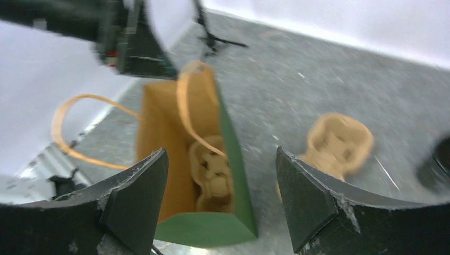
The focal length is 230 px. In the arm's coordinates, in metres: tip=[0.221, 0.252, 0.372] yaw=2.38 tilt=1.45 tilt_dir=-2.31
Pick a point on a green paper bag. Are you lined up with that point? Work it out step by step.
Green paper bag: pixel (196, 225)
Where the gripper would land, going straight down: (266, 231)
Gap right in the picture ≈ -0.068 m
Gap up in the picture ≈ -0.019 m (as if seen from straight overhead; perspective puts the point's pixel above the landing spot)
Picture right, in the arm's axes = (cos(yaw), sin(yaw)) = (cos(2.38), sin(2.38)) = (-0.724, 0.690)
Picture up, in the arm's axes = (-sin(yaw), cos(yaw)) = (-0.690, -0.724)
Move = gap right × picture right + gap up × picture up = -0.068 × (-0.724, 0.690) + (-0.019) × (-0.690, -0.724) = (0.062, -0.033) m
New position = tip + move = (0.221, 0.252) + (0.062, -0.033) = (0.283, 0.219) m
Length of the move = √(0.062² + (-0.033)²) = 0.070 m
Lined up (within 0.02 m)? 0.070 ≥ 0.02, so no
